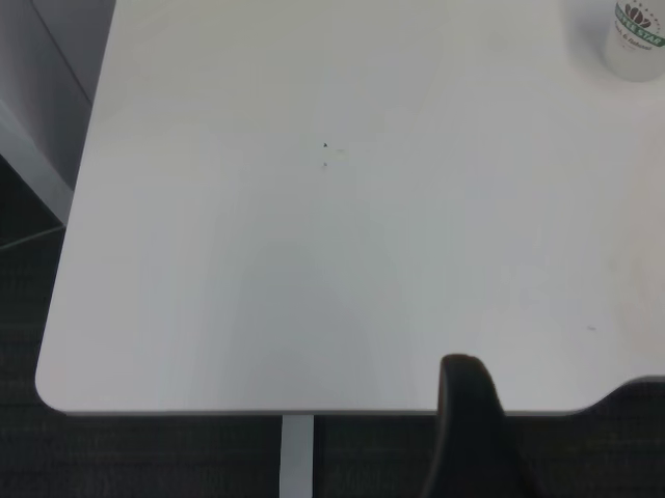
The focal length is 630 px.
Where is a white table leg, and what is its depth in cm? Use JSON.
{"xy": [296, 462], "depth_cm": 127.2}
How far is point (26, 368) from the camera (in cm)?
139.7
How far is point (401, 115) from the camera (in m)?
0.592
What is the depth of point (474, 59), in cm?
61.6
